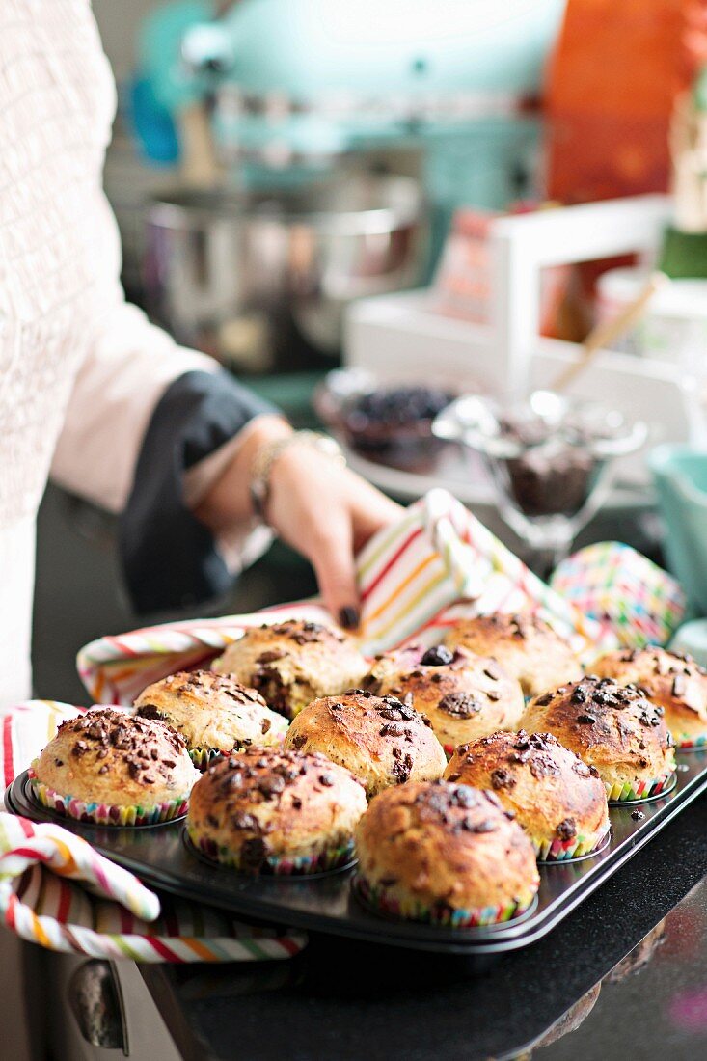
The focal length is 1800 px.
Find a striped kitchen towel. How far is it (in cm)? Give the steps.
Location: (391, 601)
Edges: (81, 665), (527, 571)
Apparent span = sqrt((527 - 81)**2 + (665 - 571)**2) = 456 px
True span ~ 25.5 cm
Distance from the camera = focal length * true span / apparent span = 1800 * 25.5 / 456 = 100.7 cm
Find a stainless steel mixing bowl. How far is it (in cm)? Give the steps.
Location: (281, 263)
Edges: (147, 295), (426, 230)
Apparent span = sqrt((426 - 147)**2 + (295 - 230)**2) = 286 px
True span ~ 27.7 cm
Distance from the camera = focal length * true span / apparent span = 1800 * 27.7 / 286 = 174.3 cm
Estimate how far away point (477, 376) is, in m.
1.51
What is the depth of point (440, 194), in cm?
185.5
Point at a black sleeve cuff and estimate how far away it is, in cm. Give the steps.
Location: (159, 503)
Edges: (150, 612), (206, 373)
Apparent span = sqrt((206 - 150)**2 + (612 - 373)**2) = 245 px
True span ~ 16.2 cm
Distance from the camera = focal length * true span / apparent span = 1800 * 16.2 / 245 = 119.0 cm
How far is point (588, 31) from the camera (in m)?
1.63
